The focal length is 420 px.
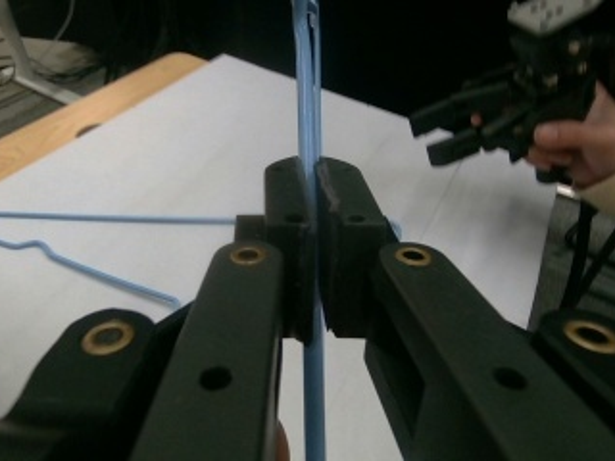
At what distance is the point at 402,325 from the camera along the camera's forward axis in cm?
7.0

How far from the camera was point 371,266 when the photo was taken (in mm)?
87

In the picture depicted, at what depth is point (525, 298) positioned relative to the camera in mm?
377

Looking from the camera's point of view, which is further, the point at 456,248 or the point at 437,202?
the point at 437,202

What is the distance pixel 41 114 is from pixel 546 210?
180.9 centimetres

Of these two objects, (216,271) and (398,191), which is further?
(398,191)

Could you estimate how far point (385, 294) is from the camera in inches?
3.05

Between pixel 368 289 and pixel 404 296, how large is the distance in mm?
18

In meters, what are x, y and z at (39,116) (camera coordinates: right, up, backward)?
(-1.074, 0.458, -1.589)

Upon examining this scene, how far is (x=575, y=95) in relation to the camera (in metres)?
0.340

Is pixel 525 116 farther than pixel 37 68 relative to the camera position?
No

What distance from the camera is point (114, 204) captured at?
39.8 centimetres

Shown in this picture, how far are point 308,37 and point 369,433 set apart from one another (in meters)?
0.250

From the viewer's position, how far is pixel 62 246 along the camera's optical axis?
0.355m

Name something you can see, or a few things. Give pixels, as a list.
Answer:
- wire (310, 116)

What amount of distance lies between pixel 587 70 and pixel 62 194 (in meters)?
0.476

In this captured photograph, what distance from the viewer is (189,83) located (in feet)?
1.900

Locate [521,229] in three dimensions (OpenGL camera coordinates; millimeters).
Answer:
(217, 1, -439)
